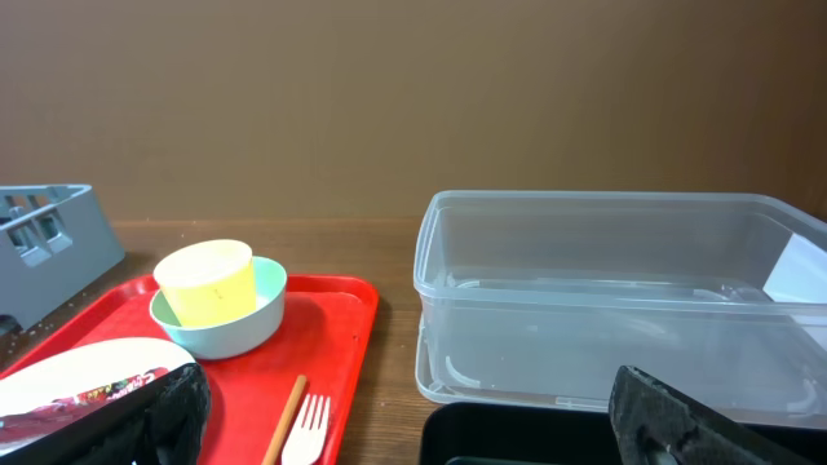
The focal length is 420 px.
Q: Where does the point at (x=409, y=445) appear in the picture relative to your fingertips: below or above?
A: In the picture, the point at (x=409, y=445) is below the fingertips.
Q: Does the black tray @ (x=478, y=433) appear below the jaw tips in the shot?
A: Yes.
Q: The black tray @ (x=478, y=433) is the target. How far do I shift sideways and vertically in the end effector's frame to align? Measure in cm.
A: Move the gripper 4.4cm to the right and 15.8cm down.
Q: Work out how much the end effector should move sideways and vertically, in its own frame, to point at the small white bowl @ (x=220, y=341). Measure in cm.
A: Move 15.8cm to the left and 15.6cm down.
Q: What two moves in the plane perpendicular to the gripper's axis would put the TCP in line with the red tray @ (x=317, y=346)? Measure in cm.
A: In the gripper frame, pointing the fingers straight at the red tray @ (x=317, y=346) calls for a shift of 8.5cm to the left and 18.2cm down.
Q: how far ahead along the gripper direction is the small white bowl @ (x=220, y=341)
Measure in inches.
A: Estimated 8.0in.
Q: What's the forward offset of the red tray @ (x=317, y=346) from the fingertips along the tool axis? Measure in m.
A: About 0.229m.
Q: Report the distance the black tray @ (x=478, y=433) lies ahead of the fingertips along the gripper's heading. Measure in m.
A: Approx. 0.118m.
